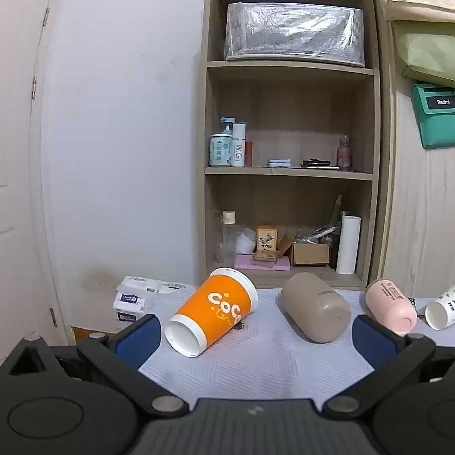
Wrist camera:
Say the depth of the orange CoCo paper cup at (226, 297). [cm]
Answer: Its depth is about 41.4 centimetres.
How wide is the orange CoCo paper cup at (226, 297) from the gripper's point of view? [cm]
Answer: About 6.9 centimetres, judging by the image.
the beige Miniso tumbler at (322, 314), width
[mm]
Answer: Probably around 71 millimetres.
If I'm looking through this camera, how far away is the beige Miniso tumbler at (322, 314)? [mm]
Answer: Estimated at 390 millimetres.
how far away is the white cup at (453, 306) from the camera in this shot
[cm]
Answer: I'd say 41.4 centimetres.
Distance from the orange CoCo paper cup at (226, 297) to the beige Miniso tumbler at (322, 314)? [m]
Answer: 0.134 metres
